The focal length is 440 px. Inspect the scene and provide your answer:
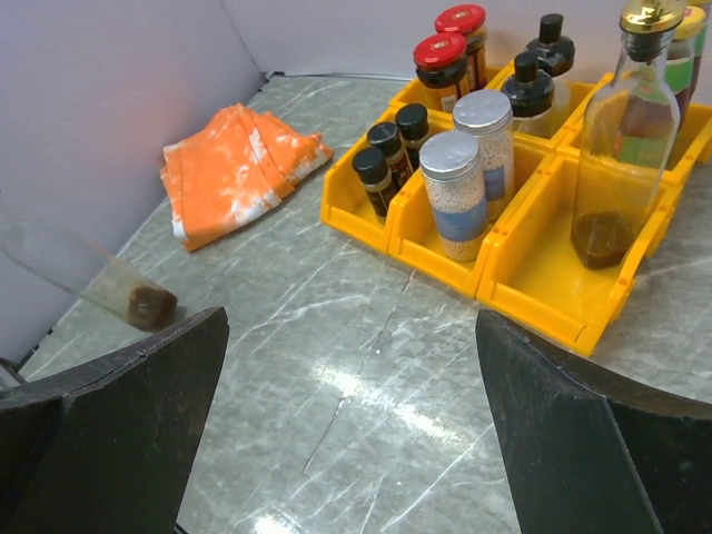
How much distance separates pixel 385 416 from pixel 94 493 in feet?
1.293

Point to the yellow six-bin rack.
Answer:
[534,298]

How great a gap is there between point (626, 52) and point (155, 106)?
2.465 feet

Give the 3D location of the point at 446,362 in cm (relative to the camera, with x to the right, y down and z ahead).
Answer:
(8.7, 10.2, 46.2)

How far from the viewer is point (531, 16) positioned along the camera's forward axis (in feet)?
1.877

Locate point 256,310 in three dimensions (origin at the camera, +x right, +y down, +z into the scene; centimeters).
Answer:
(-14.3, 6.1, 58.0)

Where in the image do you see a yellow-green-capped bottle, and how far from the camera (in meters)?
(692,33), 0.359 meters

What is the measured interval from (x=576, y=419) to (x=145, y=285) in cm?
61.8

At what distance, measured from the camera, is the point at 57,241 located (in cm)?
61.5

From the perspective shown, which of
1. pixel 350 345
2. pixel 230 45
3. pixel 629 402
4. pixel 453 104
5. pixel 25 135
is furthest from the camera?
pixel 230 45

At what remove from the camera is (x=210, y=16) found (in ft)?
2.699

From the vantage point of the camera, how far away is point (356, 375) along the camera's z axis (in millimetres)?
485

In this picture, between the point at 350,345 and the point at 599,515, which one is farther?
the point at 350,345

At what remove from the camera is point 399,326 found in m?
0.502

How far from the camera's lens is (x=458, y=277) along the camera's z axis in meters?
0.468

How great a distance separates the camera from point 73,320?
2.255ft

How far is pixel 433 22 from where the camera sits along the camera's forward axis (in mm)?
659

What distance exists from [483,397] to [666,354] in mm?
172

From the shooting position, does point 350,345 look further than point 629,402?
Yes
